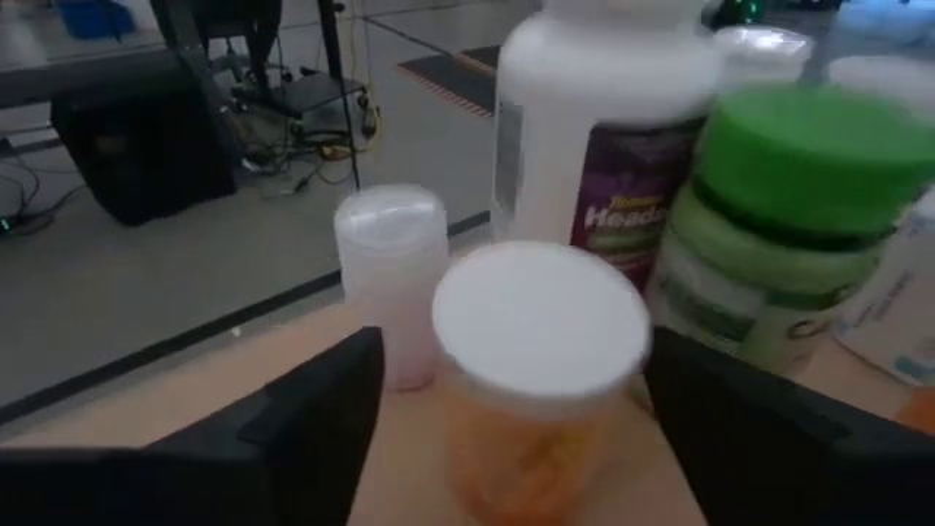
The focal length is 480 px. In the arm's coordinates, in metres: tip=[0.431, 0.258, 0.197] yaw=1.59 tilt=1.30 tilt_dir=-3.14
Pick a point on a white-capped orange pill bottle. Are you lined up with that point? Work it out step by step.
White-capped orange pill bottle: at (539, 383)
Spot straight below the gripper: (515, 349)
Gap right in the picture ≈ 0.002 m
Gap up in the picture ≈ -0.020 m
Picture right, in the arm's axes = (cos(yaw), sin(yaw)) = (cos(1.59), sin(1.59)) = (-0.019, 1.000)
Picture up, in the arm's axes = (-sin(yaw), cos(yaw)) = (-1.000, -0.019)
Move = gap right × picture right + gap up × picture up = 0.002 × (-0.019, 1.000) + (-0.020) × (-1.000, -0.019) = (0.020, 0.002) m
Goal = tip + move = (0.431, 0.258) + (0.020, 0.002) = (0.451, 0.260) m
Length of the move = √(0.020² + 0.002²) = 0.02010 m
Lined up (within 0.02 m)? 0.02010 ≥ 0.02, so no
